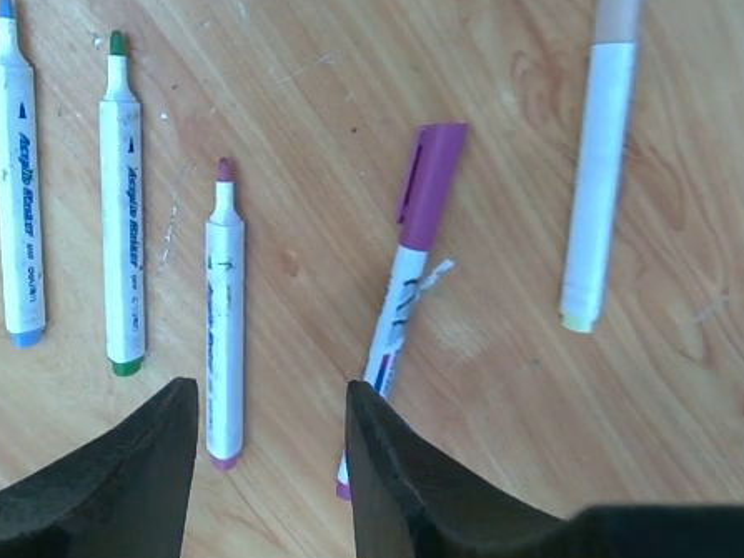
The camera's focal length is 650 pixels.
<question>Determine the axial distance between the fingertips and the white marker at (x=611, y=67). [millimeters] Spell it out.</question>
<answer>One hundred millimetres</answer>
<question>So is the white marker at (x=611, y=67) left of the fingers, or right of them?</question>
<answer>Right</answer>
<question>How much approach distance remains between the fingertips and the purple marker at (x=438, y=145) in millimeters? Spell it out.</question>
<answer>Eighty-eight millimetres</answer>
